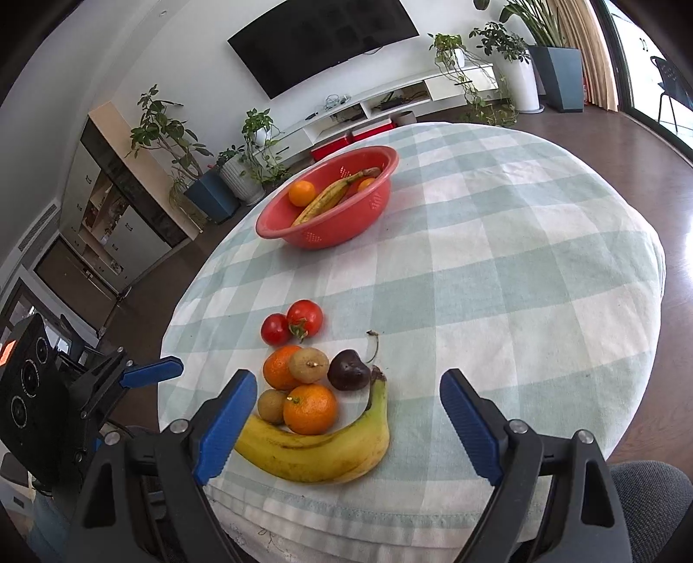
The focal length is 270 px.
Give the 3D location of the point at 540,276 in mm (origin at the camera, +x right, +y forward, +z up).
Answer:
(144, 160, 18)

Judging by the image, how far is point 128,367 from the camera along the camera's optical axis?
0.15 meters

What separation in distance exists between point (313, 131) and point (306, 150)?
0.24 m

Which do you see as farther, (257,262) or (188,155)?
(188,155)

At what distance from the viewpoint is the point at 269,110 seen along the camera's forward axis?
1.79 metres

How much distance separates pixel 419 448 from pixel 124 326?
388.9cm

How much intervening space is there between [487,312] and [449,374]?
8.6cm

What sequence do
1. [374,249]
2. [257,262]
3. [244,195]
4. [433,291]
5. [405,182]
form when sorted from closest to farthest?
[433,291] → [374,249] → [405,182] → [257,262] → [244,195]

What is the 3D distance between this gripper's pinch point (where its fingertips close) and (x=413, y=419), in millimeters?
56

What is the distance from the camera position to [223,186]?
225.3 centimetres

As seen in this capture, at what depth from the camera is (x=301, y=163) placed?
7.049 feet

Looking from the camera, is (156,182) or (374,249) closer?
(374,249)

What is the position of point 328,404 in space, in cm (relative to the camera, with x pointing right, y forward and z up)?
(-1.2, 16.2, -6.7)

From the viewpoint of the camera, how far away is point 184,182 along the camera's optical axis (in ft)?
7.43

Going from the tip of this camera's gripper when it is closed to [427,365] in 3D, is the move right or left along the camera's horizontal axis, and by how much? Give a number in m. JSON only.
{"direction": "right", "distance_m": 0.052}

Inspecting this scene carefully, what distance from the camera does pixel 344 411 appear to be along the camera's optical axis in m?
0.17

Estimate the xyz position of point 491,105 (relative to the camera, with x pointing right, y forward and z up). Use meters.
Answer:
(0.974, 1.234, 1.326)

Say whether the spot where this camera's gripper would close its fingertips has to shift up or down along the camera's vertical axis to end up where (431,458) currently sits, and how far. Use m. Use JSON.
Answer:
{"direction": "down", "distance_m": 0.053}

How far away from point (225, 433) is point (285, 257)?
288 mm

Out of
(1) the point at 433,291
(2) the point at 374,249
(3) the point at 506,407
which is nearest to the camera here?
(3) the point at 506,407

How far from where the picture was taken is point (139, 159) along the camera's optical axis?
2.02 metres

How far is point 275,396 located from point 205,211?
276.7 centimetres

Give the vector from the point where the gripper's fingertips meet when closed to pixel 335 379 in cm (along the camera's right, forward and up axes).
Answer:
(-0.9, 4.4, -1.7)

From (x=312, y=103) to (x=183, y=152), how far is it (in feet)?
4.62

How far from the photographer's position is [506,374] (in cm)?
13.6

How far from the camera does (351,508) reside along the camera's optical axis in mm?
123
